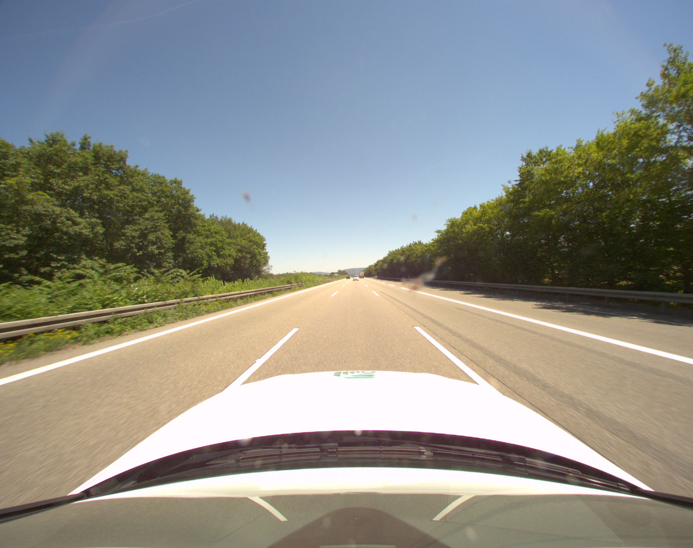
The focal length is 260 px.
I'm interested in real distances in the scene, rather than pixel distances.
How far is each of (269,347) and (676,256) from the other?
53.5ft

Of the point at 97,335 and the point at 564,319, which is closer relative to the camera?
the point at 97,335

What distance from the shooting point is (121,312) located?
25.1 feet

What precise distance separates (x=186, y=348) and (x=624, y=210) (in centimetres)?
1678

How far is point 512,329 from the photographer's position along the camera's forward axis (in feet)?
22.6

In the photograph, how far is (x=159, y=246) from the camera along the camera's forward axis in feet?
125

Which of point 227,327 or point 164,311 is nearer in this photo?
point 227,327

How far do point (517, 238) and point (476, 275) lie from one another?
317 inches

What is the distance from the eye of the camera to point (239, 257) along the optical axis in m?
65.1

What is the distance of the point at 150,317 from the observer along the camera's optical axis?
340 inches

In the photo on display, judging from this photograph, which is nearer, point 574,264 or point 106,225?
point 574,264

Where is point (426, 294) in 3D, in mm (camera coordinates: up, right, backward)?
(-1634, 5573, -19214)

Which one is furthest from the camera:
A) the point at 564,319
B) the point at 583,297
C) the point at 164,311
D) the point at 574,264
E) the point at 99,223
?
the point at 99,223

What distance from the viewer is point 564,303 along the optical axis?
41.5 feet

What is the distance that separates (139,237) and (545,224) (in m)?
45.7

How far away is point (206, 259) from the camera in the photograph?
46.7 meters

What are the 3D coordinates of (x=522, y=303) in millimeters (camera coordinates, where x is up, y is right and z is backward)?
(-1500, 8277, -12545)

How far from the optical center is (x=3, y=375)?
419 centimetres

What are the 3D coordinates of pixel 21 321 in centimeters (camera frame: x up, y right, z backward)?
(-99, -677, -532)

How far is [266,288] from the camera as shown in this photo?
787 inches

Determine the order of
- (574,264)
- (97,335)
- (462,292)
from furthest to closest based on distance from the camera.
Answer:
(462,292), (574,264), (97,335)

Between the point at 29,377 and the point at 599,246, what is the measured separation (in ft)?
68.2

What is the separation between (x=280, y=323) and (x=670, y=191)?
52.2 feet
